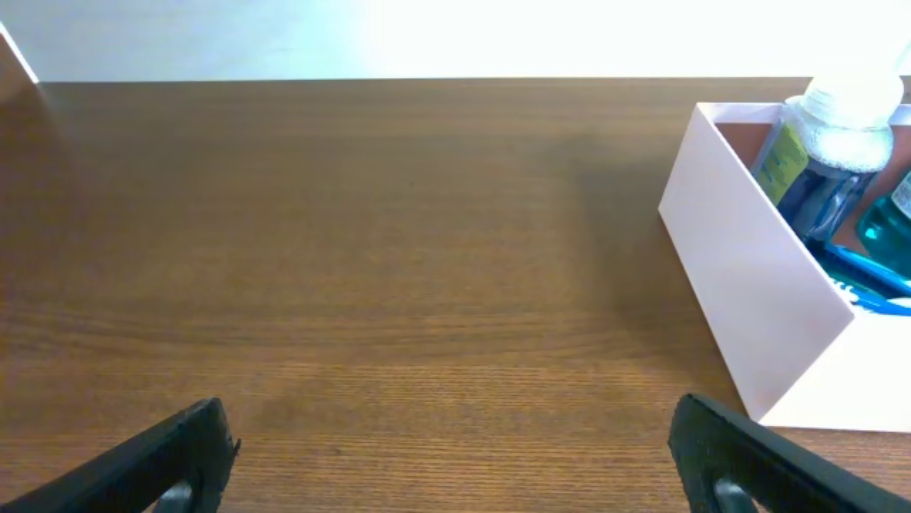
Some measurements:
(1) does the tool need to go right to center on the teal mouthwash bottle near [884, 227]
Solution: Yes.
(2) How far in the gripper's pointing direction does the teal mouthwash bottle near [884, 227] lie beyond the fingertips?
Solution: 0.237 m.
